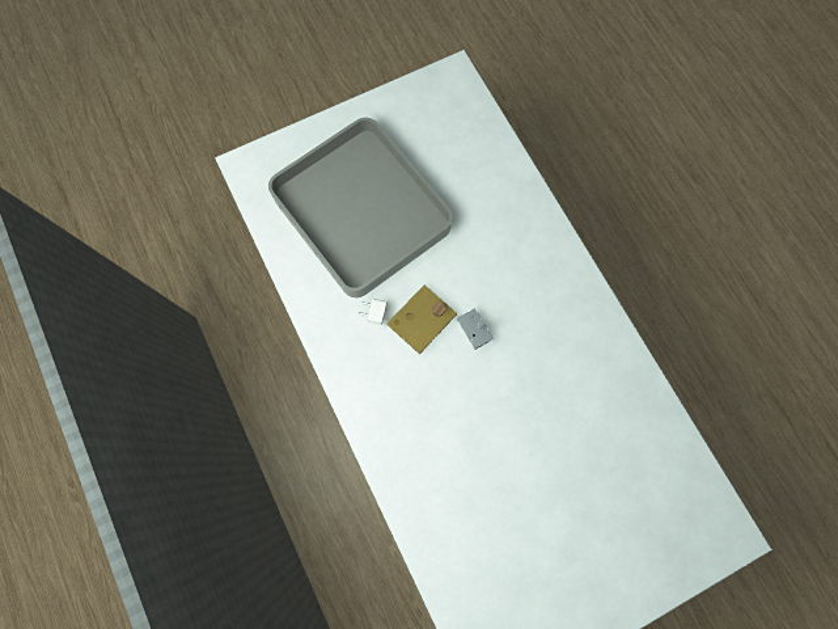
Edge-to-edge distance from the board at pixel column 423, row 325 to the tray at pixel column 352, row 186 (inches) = 2.0
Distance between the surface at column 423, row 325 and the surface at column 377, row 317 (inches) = 3.1
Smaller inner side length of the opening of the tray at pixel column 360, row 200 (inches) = 8.7
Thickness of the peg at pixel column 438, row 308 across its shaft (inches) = 0.9
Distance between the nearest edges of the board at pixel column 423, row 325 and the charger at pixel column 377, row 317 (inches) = 0.3
